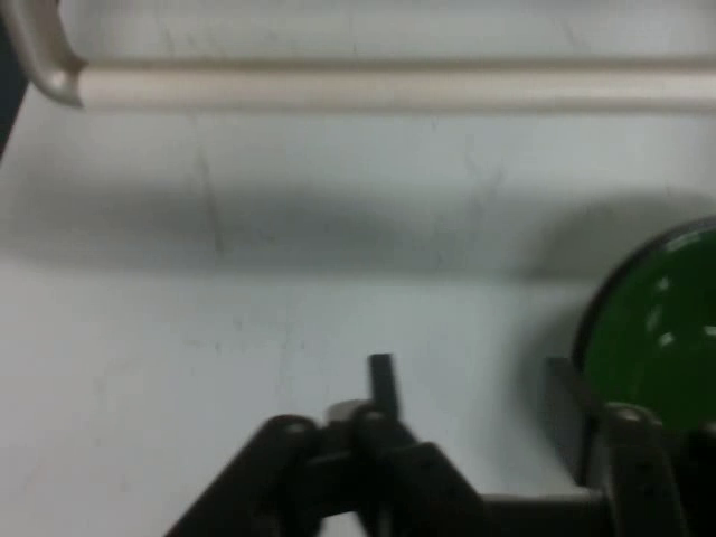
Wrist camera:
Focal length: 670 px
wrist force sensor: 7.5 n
Is pixel x=31, y=151 nearer than 80 cm to the camera or not? yes
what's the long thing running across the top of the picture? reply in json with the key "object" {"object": "metal bar"}
Looking at this photo, what's the depth of pixel x=18, y=348? (Unit: centimetres) 34.5 cm from the camera.
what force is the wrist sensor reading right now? 7.5 n
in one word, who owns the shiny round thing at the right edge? unknown
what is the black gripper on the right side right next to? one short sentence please it's right next to a round green object with a dark rim.
